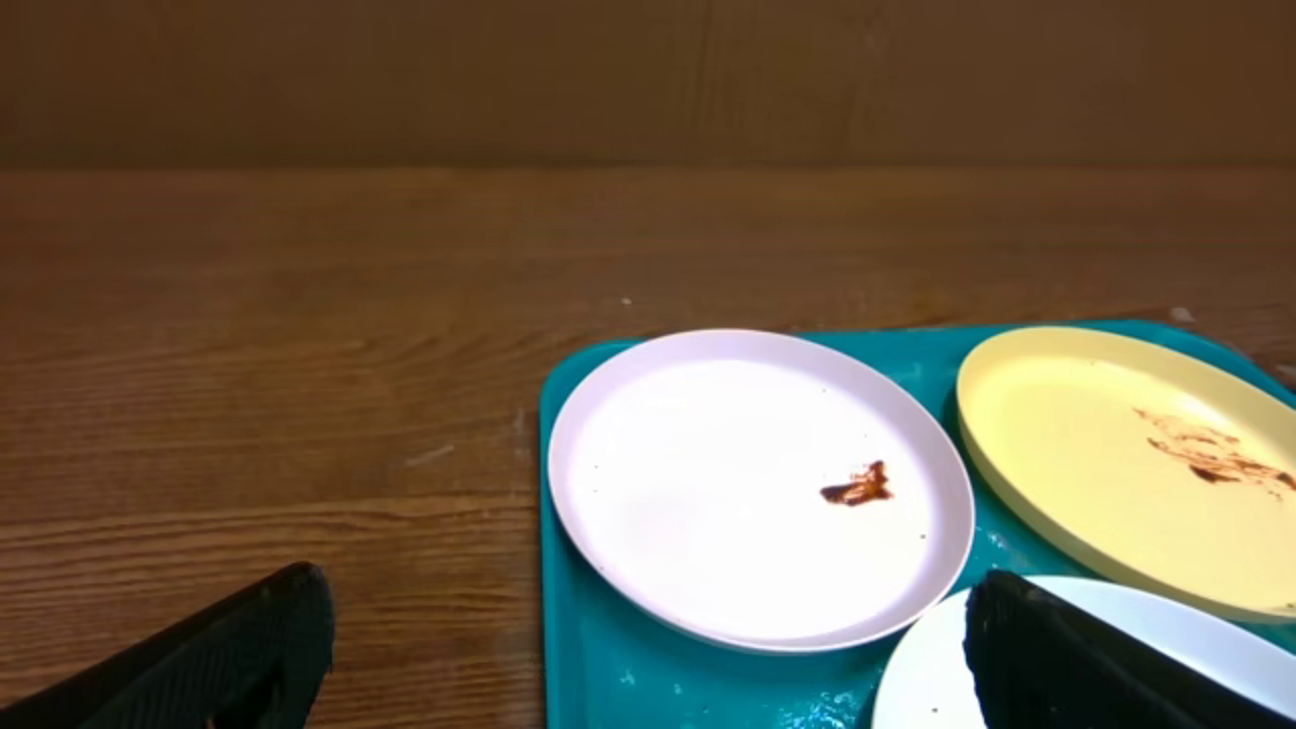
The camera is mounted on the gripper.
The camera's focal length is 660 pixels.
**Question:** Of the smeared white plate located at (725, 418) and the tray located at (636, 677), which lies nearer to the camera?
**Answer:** tray

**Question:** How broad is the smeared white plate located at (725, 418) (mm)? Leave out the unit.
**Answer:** 185

